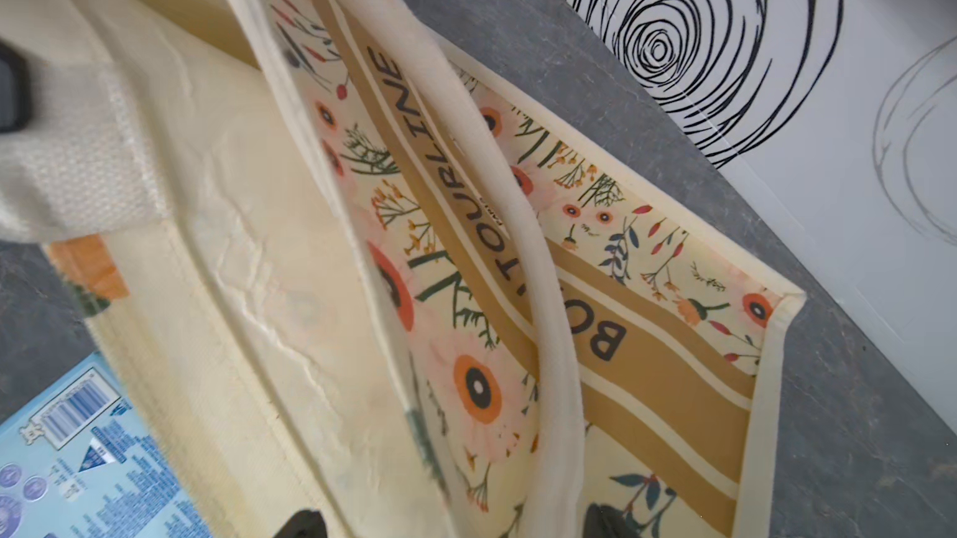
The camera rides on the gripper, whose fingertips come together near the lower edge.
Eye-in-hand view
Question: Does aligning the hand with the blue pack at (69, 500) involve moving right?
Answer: no

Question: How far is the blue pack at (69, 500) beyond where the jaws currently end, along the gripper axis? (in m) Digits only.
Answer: 0.090

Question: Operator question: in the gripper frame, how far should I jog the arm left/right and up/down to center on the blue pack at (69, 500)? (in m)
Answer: 0.209 to the left, 0.108 down

